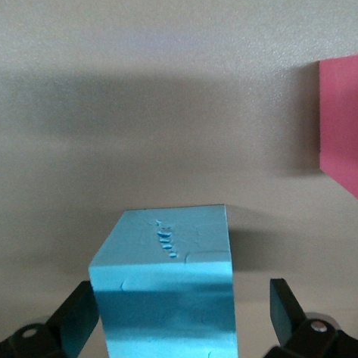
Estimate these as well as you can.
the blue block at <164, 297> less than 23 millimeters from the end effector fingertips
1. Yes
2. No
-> 2
